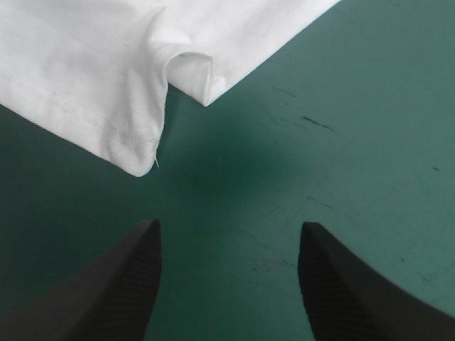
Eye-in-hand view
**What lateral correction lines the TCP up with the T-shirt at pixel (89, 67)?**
left by 3.2 inches

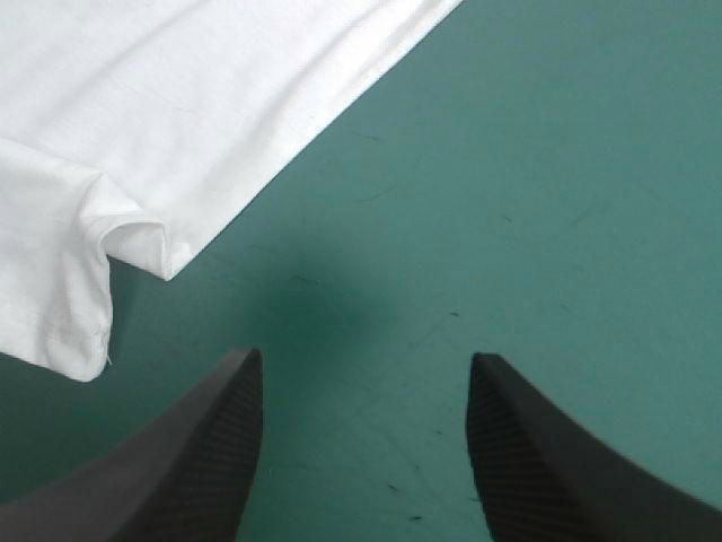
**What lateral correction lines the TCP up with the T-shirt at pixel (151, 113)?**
left by 4.0 inches

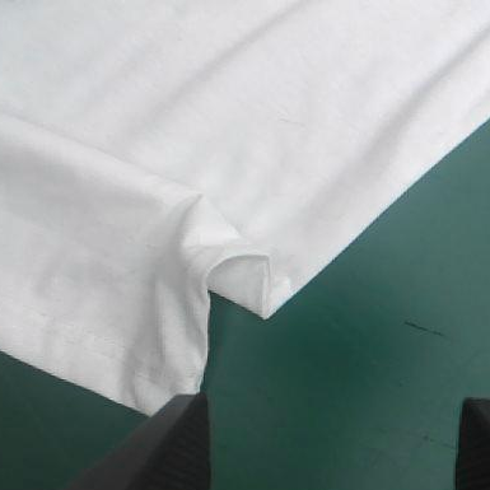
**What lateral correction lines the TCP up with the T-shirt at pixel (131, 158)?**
left by 3.3 inches

